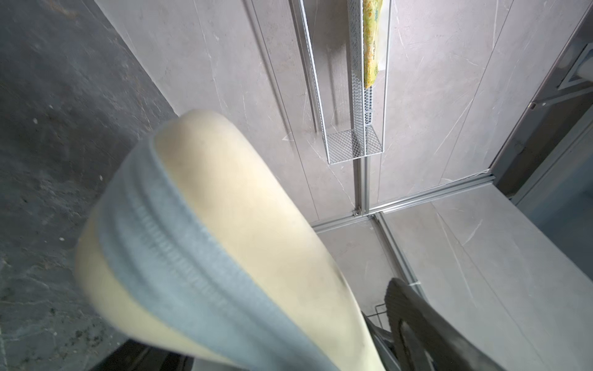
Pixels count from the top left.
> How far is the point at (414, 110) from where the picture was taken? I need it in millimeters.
566 mm
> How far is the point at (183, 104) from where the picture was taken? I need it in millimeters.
454 mm
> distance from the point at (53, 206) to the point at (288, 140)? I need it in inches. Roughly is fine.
18 in
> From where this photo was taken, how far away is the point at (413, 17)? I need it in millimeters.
413 mm
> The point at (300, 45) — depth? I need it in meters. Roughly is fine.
0.42 m
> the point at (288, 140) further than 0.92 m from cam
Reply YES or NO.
NO
